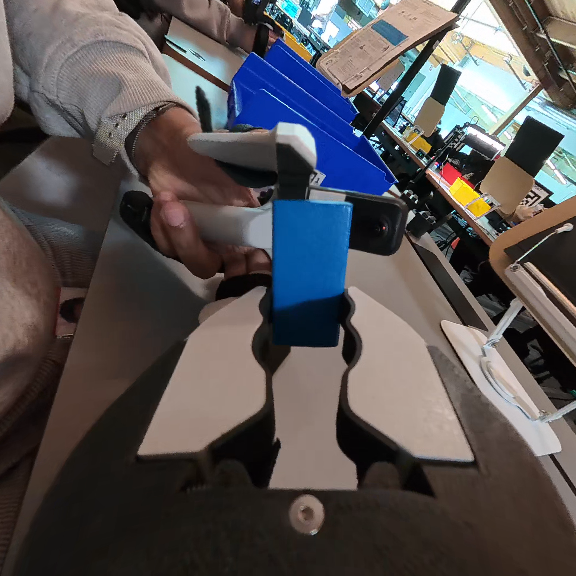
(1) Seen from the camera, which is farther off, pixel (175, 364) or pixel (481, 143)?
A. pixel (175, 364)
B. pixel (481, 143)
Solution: B
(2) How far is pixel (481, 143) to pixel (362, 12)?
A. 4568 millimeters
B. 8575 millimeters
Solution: A
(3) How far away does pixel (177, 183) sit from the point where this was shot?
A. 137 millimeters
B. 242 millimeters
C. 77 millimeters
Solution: B
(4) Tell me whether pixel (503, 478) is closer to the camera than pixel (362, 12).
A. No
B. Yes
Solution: B
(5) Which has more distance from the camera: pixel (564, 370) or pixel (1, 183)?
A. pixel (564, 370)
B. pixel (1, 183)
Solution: A
